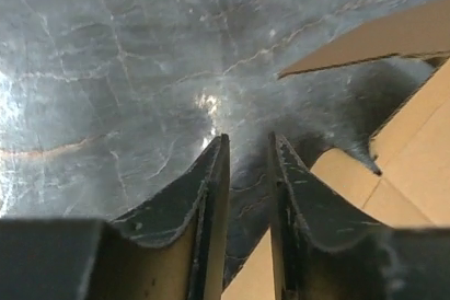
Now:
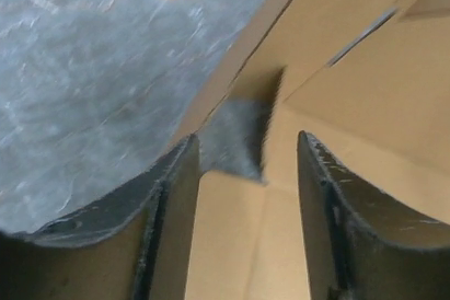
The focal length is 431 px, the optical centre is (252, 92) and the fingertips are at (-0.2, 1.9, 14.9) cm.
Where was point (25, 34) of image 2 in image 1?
out of view
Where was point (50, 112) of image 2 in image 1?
[164, 41]
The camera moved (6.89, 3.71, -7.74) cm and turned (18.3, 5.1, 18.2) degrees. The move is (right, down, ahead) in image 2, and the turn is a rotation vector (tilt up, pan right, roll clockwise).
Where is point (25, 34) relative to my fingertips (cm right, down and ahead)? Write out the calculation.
Same point in image 1: out of view, so can't triangulate
Depth by eye ≈ 25.5 cm
Right of the camera ≈ -13.6 cm
Down from the camera ≈ -3.5 cm
From the fingertips = (right, down, depth) − fingertips = (-13.6, -3.5, 25.5) − (-0.2, 1.9, 14.9) = (-13.4, -5.4, 10.6) cm
If I closed now, would that point be between the fingertips? no
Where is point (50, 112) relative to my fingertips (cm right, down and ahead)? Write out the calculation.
Same point in image 1: (164, 41)
Lens distortion: small
Corrected for the turn = (164, 41) rotated by (-18.3, -5.1, -18.2) degrees = (131, 217)
Disparity in y = 217 − 112 = 105 px
Pixels from centre = 217 − 92 = 125 px
Depth = (focal length × move down − pixels from centre × move ahead) ÷ disparity = (431 × 3.71 − 125 × (-7.74)) ÷ 105 = (1599.01 − (-967.5)) ÷ 105 = 2566.51 ÷ 105 = 24.4 cm
Right of the camera = (x − centre x) × depth ÷ focal length = (50 − 252) × 24.4 ÷ 431 = -11.4 cm
Down from the camera = (y − centre y) × depth ÷ focal length = (112 − 92) × 24.4 ÷ 431 = 1.1 cm
From the fingertips = (right, down, depth) − fingertips = (-11.4, 1.1, 24.4) − (-0.2, 1.9, 14.9) = (-11.2, -0.8, 9.5) cm
If I closed now, would that point be between the fingertips? no
